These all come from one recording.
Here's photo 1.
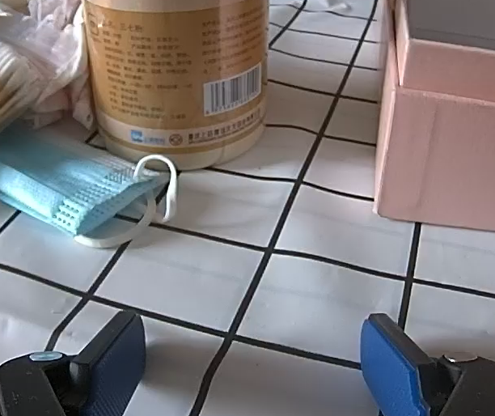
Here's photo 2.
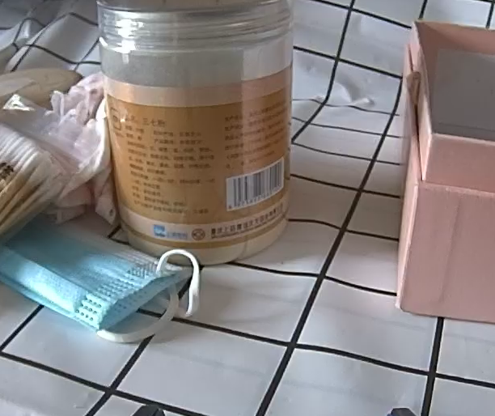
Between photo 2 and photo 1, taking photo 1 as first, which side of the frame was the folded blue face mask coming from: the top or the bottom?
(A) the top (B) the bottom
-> A
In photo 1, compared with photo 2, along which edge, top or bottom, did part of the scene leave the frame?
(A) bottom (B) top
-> B
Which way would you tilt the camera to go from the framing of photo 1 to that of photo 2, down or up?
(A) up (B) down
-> A
